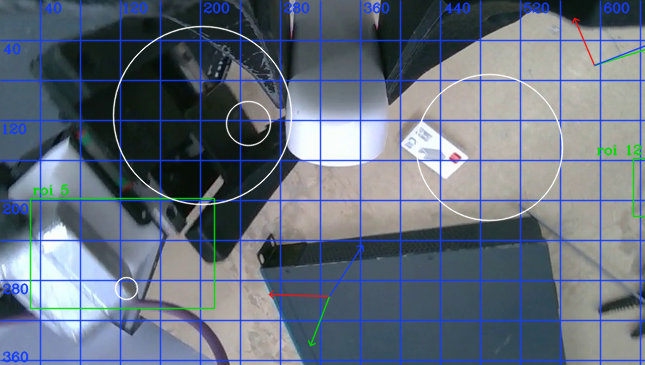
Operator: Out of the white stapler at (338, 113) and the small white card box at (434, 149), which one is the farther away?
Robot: The small white card box
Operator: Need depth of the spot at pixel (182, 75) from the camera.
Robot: Around 22.3 centimeters
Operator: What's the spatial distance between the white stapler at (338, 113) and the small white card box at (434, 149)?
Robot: Around 27.5 centimeters
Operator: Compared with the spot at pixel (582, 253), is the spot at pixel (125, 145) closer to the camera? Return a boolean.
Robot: True
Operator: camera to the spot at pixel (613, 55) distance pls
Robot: Around 31.0 centimeters
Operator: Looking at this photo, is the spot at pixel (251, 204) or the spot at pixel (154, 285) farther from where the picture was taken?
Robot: The spot at pixel (154, 285)
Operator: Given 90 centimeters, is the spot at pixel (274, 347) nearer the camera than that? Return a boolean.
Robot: True
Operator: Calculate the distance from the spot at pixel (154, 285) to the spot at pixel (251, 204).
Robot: Around 47.5 centimeters
